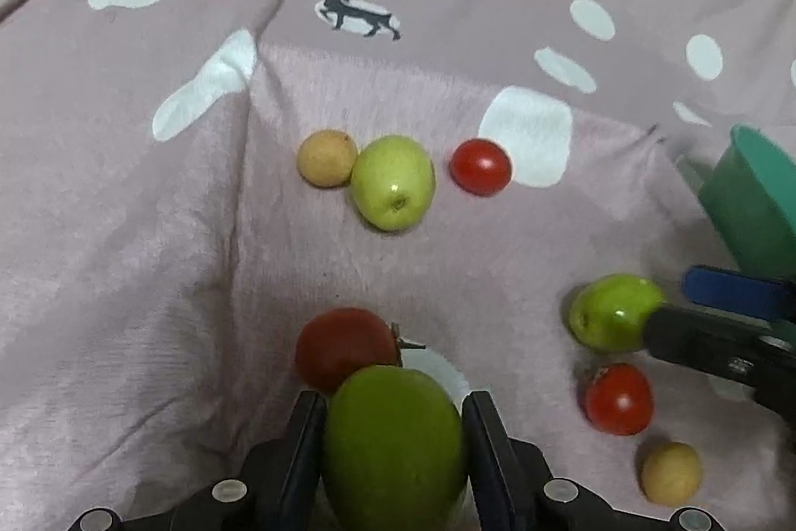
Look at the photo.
A straight line from the pink spotted cloth seen at (65, 223) to the red tomato seen at (480, 167) would be 190 mm long.
When the big green mango and the green apple are compared by distance to the camera, the closer is the big green mango.
The span of the red tomato from edge to edge is 33 mm.
From the camera's viewpoint, the closer of the red tomato and the brown fruit is the brown fruit.
